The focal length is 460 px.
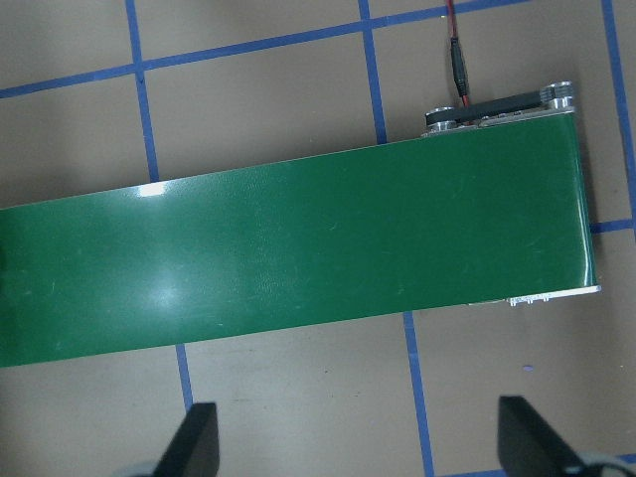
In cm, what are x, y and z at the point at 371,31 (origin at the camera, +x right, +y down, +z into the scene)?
(5.0, -20.9, 46.5)

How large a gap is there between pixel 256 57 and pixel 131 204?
0.20 m

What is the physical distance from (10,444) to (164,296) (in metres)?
0.28

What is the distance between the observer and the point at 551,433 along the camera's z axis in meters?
0.12

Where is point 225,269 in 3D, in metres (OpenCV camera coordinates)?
(-0.088, 0.029, 0.416)

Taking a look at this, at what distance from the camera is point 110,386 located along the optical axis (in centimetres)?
49.8

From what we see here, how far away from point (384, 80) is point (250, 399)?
360mm

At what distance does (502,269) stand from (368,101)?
8.30 inches

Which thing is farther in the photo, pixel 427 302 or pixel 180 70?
pixel 180 70

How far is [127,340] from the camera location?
0.42m

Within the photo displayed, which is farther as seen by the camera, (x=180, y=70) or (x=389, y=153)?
(x=180, y=70)

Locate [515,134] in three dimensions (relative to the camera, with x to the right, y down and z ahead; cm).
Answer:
(16.5, -8.8, 39.2)

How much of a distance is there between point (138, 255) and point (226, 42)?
0.24 metres

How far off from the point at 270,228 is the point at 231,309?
0.08 m

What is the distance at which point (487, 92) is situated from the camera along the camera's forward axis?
460 mm

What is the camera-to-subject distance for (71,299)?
426 mm

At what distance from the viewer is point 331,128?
0.47 m

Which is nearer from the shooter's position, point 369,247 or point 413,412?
point 369,247

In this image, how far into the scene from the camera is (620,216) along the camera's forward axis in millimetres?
455

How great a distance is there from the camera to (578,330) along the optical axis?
46.2cm

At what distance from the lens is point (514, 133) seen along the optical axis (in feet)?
1.29
